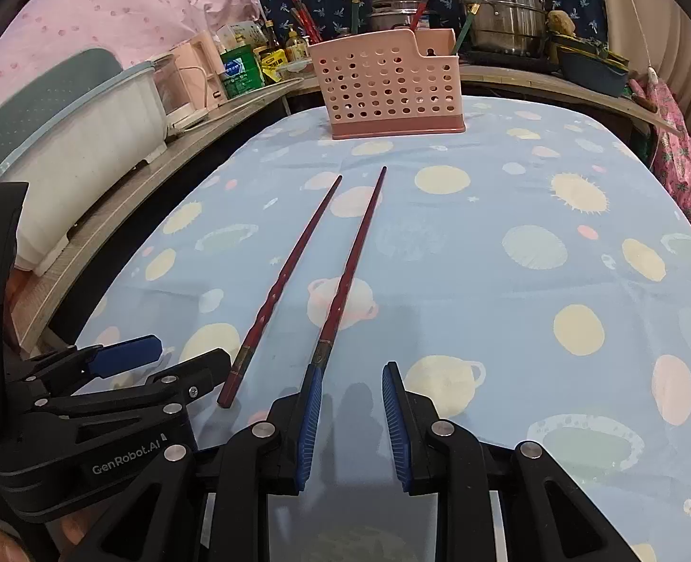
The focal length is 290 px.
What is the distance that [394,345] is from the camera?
0.506 feet

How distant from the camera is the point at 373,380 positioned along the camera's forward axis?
0.472ft

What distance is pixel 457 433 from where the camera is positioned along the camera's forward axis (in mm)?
71

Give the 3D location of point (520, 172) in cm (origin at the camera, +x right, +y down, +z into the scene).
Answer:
(17.1, -11.0, 24.0)

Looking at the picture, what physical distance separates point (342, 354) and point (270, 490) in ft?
0.33

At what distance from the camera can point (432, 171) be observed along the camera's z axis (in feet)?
0.88

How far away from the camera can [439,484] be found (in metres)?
0.06

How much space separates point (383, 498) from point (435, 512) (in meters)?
0.03

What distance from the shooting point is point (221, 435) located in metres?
0.14

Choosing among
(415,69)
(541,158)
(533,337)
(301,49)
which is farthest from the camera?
(301,49)

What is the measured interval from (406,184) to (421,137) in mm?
119

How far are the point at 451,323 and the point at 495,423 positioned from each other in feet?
0.20

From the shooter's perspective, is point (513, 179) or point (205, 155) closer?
point (513, 179)

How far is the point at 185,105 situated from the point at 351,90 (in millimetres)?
483

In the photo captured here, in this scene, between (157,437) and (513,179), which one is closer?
(157,437)

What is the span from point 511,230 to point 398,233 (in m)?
0.09

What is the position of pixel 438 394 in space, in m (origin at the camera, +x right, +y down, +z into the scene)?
(0.045, 0.054, 0.130)

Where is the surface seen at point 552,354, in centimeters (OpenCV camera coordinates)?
(11.0, 3.7, 12.5)

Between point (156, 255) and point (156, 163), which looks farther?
point (156, 163)

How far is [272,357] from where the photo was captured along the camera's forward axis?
16.7 centimetres

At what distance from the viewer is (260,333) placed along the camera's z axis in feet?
0.59

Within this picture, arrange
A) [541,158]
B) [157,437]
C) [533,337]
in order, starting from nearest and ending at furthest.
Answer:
[157,437] < [533,337] < [541,158]

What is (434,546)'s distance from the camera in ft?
0.27
